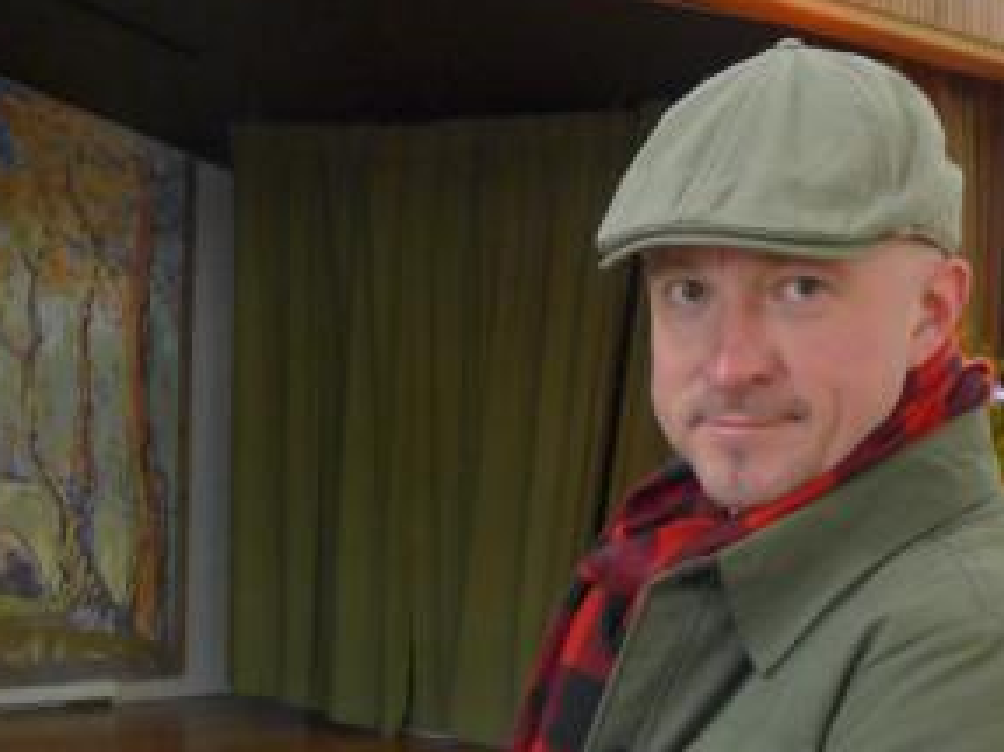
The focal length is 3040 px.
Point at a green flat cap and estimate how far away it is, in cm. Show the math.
Position in the image: (792, 162)
Opposite edges: (617, 187), (942, 145)
Size in the image = sqrt((942 - 617)**2 + (187 - 145)**2) = 328 px
Real size ~ 21.1 cm
Distance from the camera = focal length * real size / size in the image = 3040 * 21.1 / 328 = 195.6 cm
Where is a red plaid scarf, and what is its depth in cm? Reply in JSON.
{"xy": [596, 641], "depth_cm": 216.7}
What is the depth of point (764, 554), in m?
2.007
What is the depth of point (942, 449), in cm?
201.7
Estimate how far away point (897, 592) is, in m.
1.957
